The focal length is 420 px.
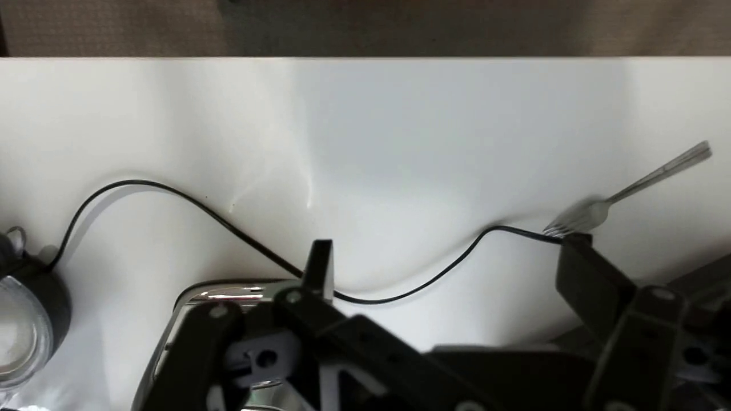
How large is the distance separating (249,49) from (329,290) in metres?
1.154

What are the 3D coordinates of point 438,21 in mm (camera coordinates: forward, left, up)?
(1156, -197, 513)

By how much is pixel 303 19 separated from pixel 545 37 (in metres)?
0.677

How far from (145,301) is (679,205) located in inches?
25.08

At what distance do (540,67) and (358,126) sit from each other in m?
0.198

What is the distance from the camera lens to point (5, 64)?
1.311 feet

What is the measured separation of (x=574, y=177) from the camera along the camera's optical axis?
0.475 meters

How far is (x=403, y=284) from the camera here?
1.651 ft

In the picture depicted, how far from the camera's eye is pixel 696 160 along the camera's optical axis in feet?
1.573

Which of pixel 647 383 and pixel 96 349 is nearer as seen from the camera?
pixel 647 383

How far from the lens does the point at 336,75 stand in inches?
16.65

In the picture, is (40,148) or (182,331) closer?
(182,331)

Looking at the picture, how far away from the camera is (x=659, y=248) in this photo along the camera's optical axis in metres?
0.513

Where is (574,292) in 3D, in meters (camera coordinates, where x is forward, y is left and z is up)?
(0.149, -0.074, -0.030)

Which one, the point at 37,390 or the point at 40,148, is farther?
the point at 37,390

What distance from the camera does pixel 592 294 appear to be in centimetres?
13.7

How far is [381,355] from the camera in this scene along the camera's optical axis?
0.086 meters

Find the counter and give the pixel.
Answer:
(457, 131)
